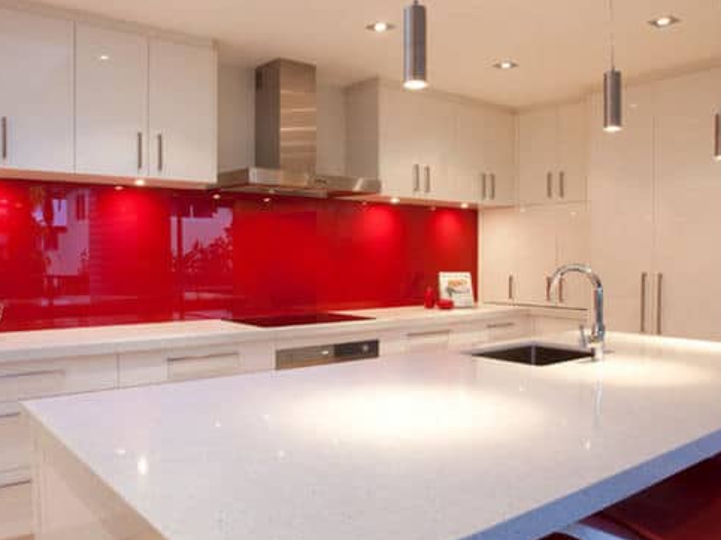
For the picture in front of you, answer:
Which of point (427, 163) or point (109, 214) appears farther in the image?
point (427, 163)

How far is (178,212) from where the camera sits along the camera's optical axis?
3.67 meters

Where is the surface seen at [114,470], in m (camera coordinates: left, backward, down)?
(0.40, -1.05, 0.32)

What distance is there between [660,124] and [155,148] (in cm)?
289

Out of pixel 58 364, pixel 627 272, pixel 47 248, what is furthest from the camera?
pixel 627 272

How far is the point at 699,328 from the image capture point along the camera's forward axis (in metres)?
3.82

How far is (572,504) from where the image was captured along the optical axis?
95 cm

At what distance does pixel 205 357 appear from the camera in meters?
3.10

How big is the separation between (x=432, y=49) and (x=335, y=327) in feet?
5.20

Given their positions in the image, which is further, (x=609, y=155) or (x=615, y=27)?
(x=609, y=155)

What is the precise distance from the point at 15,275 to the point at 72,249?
29 cm

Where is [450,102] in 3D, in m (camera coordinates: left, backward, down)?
(-0.61, -4.57, -1.14)

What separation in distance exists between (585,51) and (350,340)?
6.63 ft

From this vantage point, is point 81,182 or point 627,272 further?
point 627,272

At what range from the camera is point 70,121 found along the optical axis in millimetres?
3021

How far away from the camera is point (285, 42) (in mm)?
3529

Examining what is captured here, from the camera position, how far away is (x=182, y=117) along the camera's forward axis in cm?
336

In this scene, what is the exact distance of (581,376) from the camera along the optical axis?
1917 mm

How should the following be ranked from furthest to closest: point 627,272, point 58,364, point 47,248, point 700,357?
point 627,272 → point 47,248 → point 58,364 → point 700,357

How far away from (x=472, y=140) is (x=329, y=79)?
1.13 m

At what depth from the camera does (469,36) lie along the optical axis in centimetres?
342

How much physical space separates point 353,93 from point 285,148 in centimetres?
86

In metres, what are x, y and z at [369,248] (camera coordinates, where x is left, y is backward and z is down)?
(-0.06, -4.60, -0.15)
